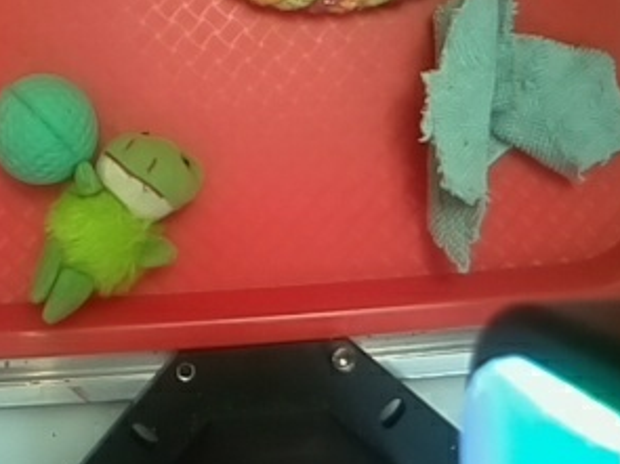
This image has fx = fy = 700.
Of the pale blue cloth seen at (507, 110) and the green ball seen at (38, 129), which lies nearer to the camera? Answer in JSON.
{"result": "green ball"}
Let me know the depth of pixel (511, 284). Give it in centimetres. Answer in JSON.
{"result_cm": 27.3}
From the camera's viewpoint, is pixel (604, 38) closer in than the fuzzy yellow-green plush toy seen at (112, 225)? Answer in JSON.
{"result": false}
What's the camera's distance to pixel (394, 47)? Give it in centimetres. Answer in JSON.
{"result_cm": 26.6}
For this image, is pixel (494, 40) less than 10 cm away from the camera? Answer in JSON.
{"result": false}
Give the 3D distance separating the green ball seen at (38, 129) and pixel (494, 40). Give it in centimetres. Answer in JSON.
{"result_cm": 16.8}
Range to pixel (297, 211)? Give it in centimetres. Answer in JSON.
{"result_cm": 26.6}
